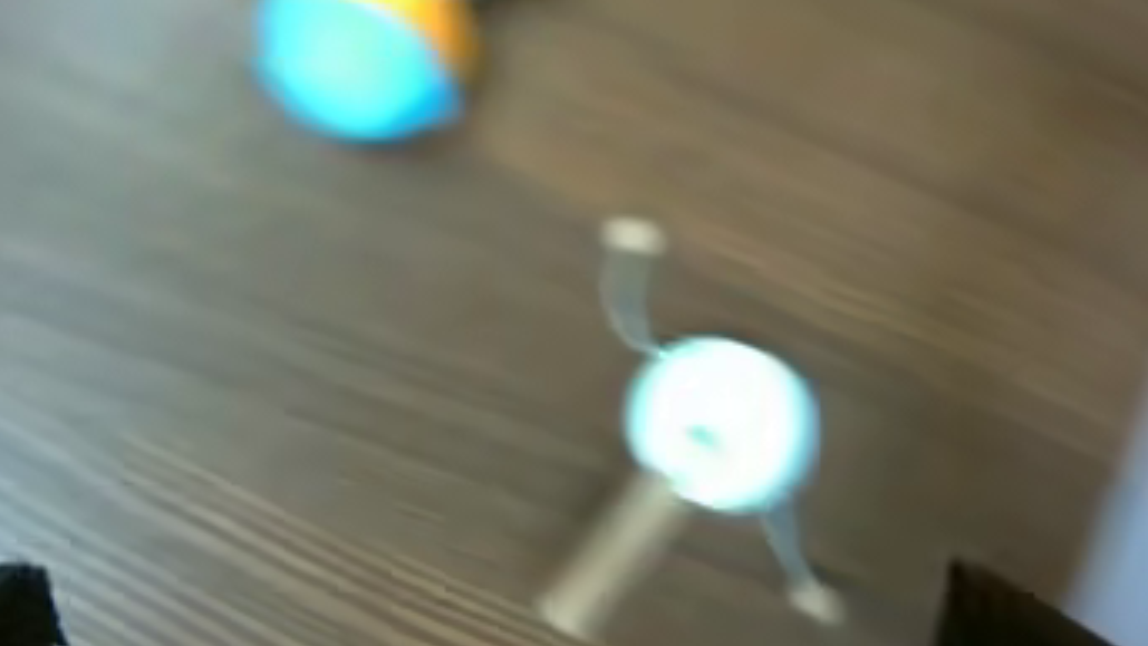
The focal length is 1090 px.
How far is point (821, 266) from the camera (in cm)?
33.3
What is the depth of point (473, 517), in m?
0.34
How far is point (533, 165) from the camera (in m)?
0.33
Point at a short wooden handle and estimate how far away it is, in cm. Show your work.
Location: (644, 517)
Edges: (557, 628), (668, 490)
Size in pixels = sqrt((668 - 557)^2 + (628 - 490)^2) = 177 px
Actual size ≈ 5.2 cm
Distance = focal length * actual size / size in pixels = 1090 * 5.2 / 177 = 32.0 cm
